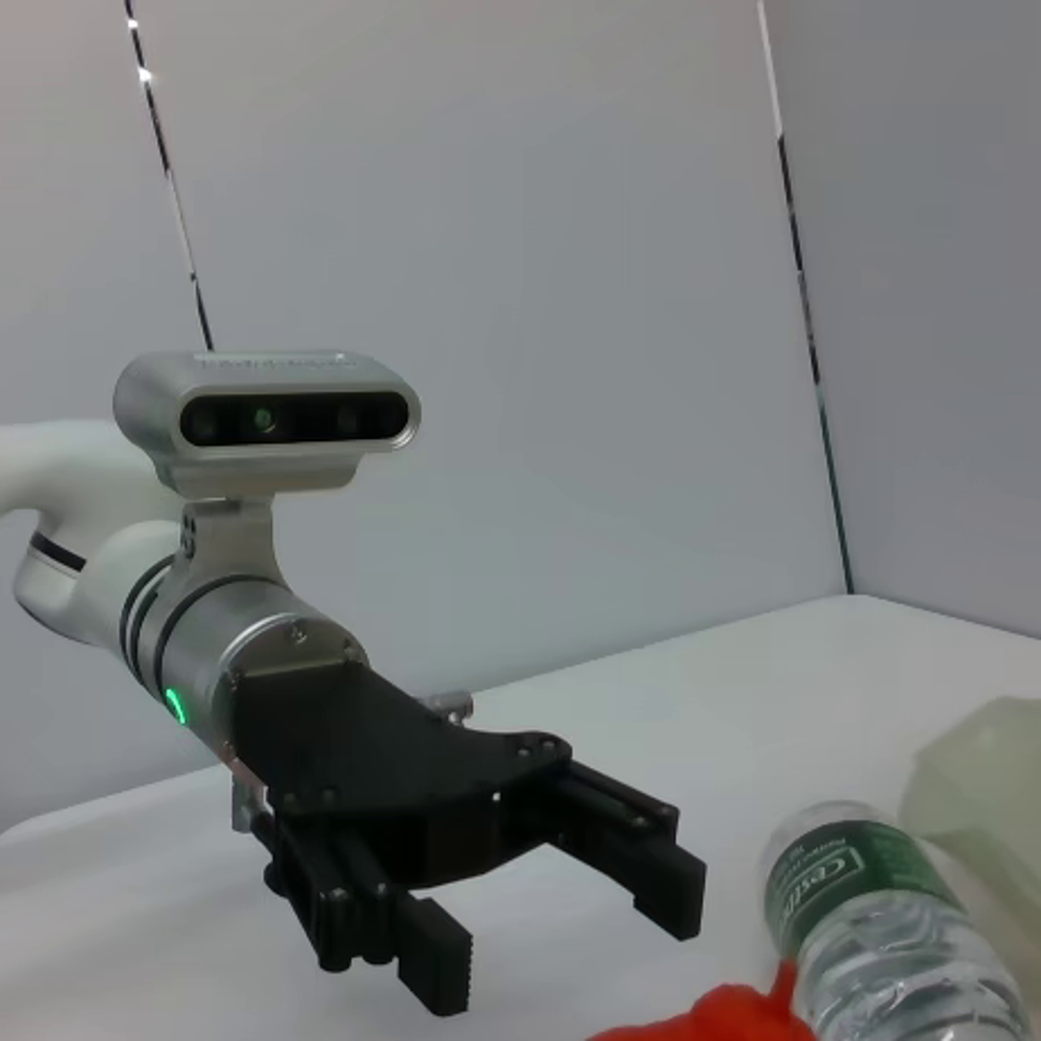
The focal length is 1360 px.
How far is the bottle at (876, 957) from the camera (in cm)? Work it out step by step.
True size ≈ 5.2 cm
Endpoints: (799, 983), (973, 926)
Apparent size = sqrt((973 - 799)^2 + (983 - 926)^2) = 183 px
Depth = focal length * true size / apparent size = 1360 * 5.2 / 183 = 38.6 cm
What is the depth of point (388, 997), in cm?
54.8
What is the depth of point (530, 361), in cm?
93.3
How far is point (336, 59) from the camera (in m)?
0.877
